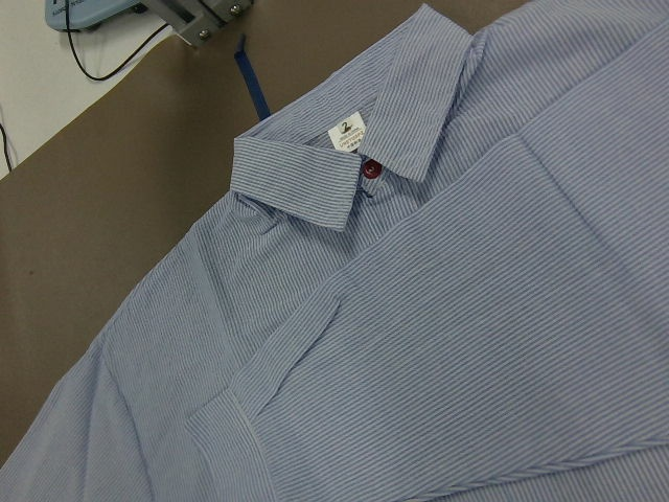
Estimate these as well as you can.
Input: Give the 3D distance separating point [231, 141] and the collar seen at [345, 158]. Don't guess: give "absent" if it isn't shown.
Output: Around 10.9 cm.
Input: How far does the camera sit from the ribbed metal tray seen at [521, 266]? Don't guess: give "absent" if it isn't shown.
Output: absent
